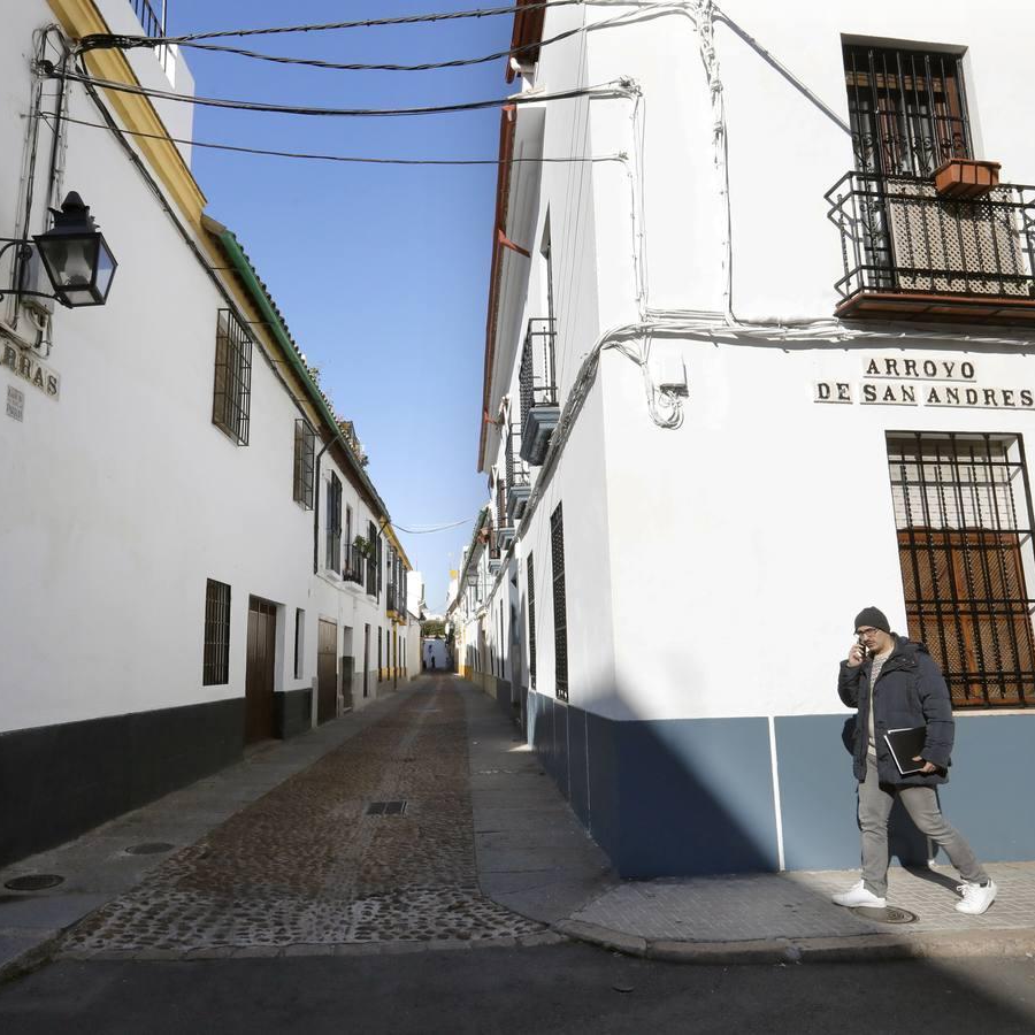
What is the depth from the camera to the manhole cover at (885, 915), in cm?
436.3
